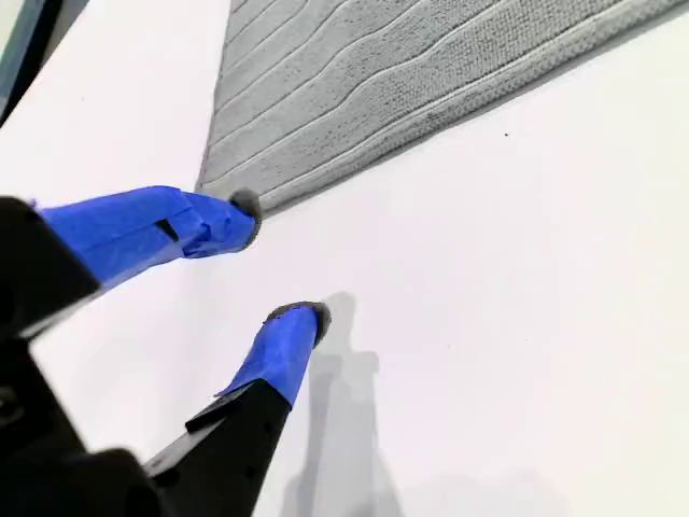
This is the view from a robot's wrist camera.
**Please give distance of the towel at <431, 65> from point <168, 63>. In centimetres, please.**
Approx. 23.2 cm.

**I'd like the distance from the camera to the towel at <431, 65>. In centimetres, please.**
Approx. 16.7 cm.

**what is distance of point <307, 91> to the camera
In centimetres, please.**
Approx. 21.4 cm.

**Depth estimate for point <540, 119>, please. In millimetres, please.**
Approx. 136 mm.

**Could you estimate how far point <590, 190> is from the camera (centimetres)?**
Approx. 12.2 cm.

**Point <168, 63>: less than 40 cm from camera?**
Yes.

